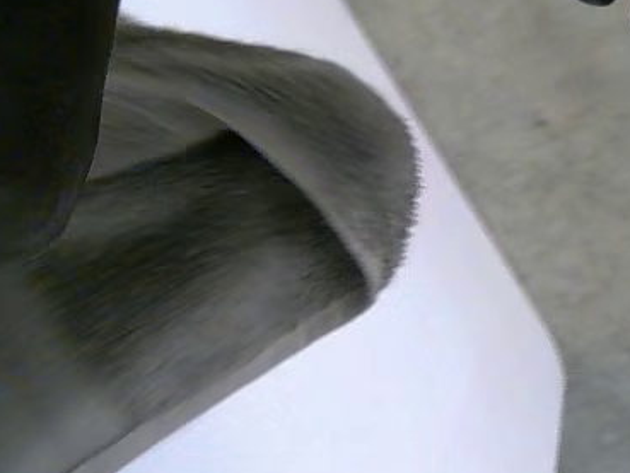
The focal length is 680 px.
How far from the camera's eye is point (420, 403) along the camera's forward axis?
1.444 feet

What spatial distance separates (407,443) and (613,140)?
14.87 inches

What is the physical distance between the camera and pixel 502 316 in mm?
626

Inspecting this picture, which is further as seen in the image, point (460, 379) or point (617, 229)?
point (617, 229)

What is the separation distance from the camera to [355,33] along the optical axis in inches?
25.91

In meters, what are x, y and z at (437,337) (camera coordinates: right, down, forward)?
(0.092, 0.075, 0.502)

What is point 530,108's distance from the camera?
636mm

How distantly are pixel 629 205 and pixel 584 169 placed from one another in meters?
0.056

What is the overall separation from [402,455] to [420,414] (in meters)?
0.043

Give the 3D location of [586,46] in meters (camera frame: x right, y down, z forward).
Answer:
(0.254, -0.177, 0.594)

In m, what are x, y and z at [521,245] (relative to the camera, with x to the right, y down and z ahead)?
(0.218, 0.009, 0.692)

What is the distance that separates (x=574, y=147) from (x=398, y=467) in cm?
38.6

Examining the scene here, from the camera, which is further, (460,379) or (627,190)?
(627,190)

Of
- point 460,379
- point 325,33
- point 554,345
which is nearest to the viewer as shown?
point 460,379

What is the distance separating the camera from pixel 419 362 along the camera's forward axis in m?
0.464

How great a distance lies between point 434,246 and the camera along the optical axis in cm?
57.4

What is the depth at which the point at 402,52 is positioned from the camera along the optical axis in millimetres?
667

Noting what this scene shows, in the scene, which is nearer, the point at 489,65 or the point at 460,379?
the point at 460,379

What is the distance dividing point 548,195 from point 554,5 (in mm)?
188

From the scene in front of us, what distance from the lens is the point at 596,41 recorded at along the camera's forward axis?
589mm

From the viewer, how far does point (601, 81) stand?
1.967 feet

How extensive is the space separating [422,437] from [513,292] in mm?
297

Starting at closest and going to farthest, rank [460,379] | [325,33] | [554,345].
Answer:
[460,379]
[325,33]
[554,345]
